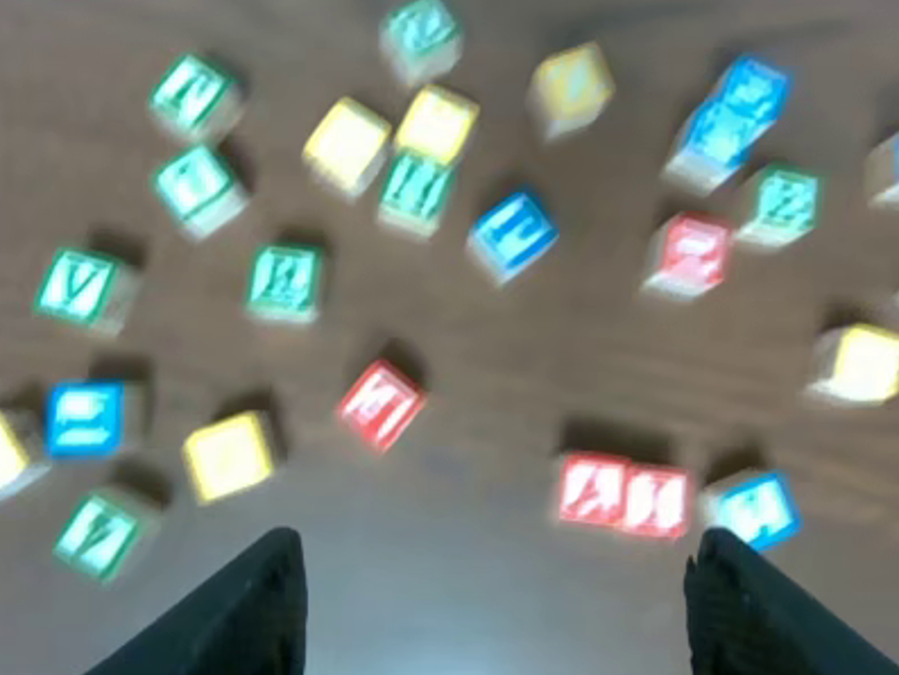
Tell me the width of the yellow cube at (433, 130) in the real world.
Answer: 30 mm or so.
